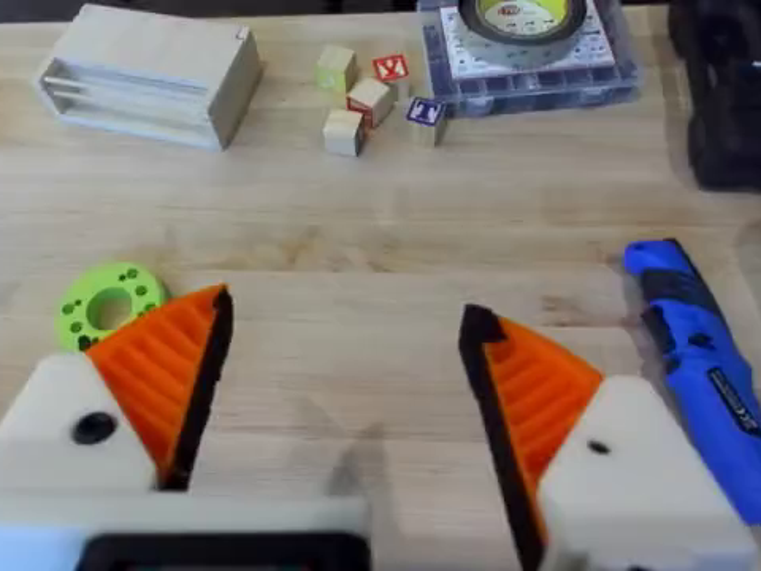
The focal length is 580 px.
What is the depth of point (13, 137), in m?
0.58
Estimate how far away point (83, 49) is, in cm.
56.0
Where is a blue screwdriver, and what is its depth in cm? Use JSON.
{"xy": [706, 373], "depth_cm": 38.9}
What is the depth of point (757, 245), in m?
0.47
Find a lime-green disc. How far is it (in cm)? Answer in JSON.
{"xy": [111, 302], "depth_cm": 48.7}
